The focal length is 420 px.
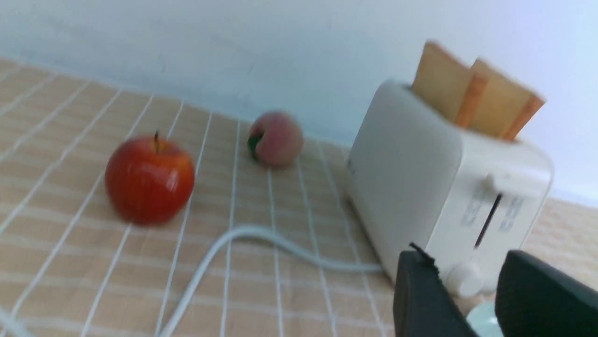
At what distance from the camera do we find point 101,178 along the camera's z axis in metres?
0.410

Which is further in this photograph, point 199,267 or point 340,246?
point 340,246

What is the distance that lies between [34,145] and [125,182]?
0.125 meters

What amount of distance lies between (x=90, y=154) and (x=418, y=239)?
340 mm

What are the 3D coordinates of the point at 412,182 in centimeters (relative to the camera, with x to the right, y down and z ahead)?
(10.9, 0.8, 41.6)

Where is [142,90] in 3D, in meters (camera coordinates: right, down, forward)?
(-0.244, -0.129, 0.650)

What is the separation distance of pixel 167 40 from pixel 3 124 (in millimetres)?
283

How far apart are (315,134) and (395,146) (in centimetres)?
30.9

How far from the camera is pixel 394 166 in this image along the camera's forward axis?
451 millimetres

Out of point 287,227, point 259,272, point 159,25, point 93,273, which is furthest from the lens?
point 159,25

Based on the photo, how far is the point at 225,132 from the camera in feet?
2.036

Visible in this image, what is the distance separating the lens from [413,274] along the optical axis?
0.319 ft

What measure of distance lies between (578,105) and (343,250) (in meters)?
0.613

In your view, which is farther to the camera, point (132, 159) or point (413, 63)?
point (413, 63)

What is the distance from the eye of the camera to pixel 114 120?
20.75 inches

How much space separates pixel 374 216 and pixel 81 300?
0.973ft

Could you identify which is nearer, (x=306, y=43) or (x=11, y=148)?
(x=11, y=148)

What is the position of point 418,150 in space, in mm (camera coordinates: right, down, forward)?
(115, -23, 416)

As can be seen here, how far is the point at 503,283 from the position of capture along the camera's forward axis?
11.5cm

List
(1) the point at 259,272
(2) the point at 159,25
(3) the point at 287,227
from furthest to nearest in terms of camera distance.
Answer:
(2) the point at 159,25 → (3) the point at 287,227 → (1) the point at 259,272

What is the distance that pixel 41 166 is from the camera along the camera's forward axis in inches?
15.38

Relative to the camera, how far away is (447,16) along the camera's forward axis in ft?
2.228

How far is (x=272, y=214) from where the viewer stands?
0.465m
